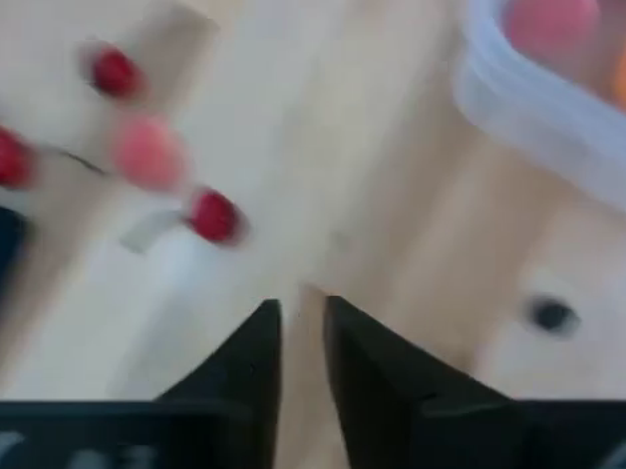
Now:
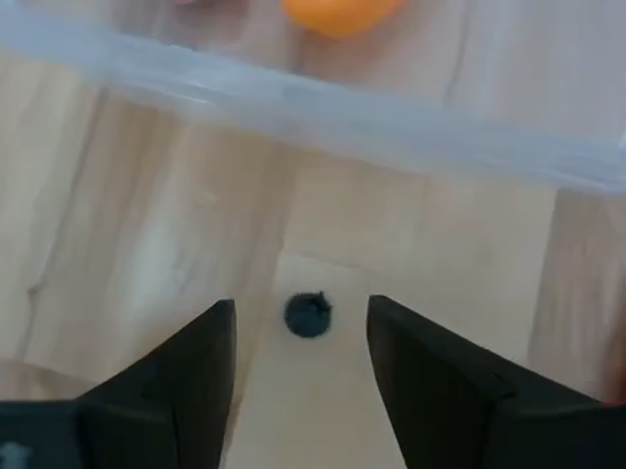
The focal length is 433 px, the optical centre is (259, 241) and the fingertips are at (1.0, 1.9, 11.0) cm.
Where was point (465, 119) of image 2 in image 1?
out of view
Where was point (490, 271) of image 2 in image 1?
out of view
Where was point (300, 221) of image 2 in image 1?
[553, 247]
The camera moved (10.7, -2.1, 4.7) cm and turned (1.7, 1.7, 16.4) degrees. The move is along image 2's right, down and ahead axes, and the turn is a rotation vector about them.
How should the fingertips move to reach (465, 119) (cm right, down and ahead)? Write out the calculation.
Match in image 1: out of view, so can't triangulate
Estimated depth ≈ 15.1 cm
Right of the camera = (x − centre x) × depth / focal length = (465 − 259) × 15.1 / 433 = 7.2 cm
Down from the camera = (y − centre y) × depth / focal length = (119 − 241) × 15.1 / 433 = -4.3 cm
From the fingertips = (right, down, depth) − fingertips = (7.2, -4.3, 15.1) − (1.0, 1.9, 11.0) = (6.2, -6.2, 4.1) cm
If I closed now, would that point be between the fingertips? no
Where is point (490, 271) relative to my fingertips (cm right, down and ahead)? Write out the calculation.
Match in image 1: out of view, so can't triangulate
Estimated depth ≈ 14.4 cm
Right of the camera = (x − centre x) × depth / focal length = (490 − 259) × 14.4 / 433 = 7.7 cm
Down from the camera = (y − centre y) × depth / focal length = (271 − 241) × 14.4 / 433 = 1.0 cm
From the fingertips = (right, down, depth) − fingertips = (7.7, 1.0, 14.4) − (1.0, 1.9, 11.0) = (6.7, -0.9, 3.4) cm
If I closed now, would that point be between the fingertips? no
